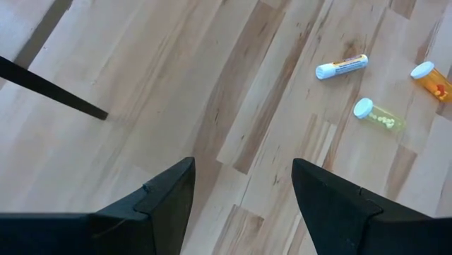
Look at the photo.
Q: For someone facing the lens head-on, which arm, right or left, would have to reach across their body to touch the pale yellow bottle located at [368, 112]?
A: right
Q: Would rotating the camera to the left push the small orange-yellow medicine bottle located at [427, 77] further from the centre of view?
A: yes
